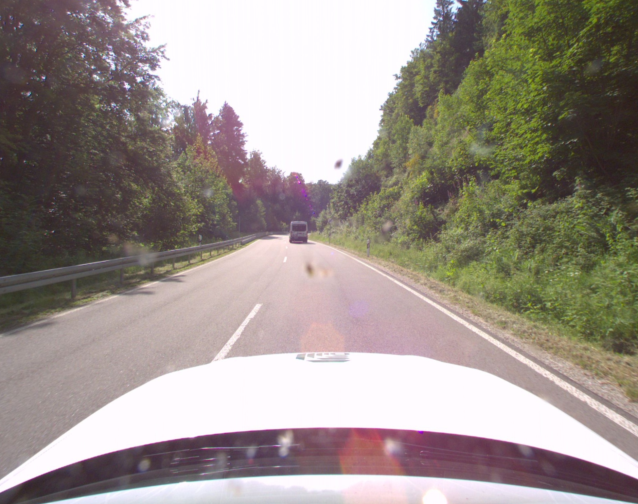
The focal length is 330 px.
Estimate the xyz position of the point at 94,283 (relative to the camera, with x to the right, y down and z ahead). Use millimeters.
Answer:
(-7488, 1028, 11051)

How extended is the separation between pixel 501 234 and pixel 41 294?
1433 centimetres

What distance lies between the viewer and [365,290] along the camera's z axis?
8.24 meters

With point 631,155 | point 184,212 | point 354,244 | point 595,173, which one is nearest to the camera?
point 631,155

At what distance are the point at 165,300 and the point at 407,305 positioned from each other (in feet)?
17.5

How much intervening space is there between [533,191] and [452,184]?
8.75 metres

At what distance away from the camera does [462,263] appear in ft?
38.8

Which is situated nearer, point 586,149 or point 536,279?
point 536,279

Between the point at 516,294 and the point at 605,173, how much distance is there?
565cm

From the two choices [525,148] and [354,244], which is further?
[354,244]

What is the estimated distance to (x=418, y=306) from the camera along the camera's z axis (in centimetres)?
655

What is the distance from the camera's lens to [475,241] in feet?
41.0

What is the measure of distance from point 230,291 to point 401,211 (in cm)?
1709

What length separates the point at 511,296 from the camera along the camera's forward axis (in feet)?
25.2

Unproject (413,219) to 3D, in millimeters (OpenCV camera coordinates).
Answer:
(5350, -1863, 18707)

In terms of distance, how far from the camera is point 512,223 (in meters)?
11.8

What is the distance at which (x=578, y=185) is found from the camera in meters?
9.21

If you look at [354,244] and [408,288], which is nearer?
[408,288]

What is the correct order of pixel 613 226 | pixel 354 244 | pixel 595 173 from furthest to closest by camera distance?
pixel 354 244
pixel 595 173
pixel 613 226

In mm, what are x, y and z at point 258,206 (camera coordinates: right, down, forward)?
(-14683, -10738, 78107)

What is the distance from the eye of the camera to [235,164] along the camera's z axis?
252 ft

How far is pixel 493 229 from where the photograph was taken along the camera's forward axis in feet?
41.5

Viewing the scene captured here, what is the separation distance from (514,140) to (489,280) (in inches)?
328
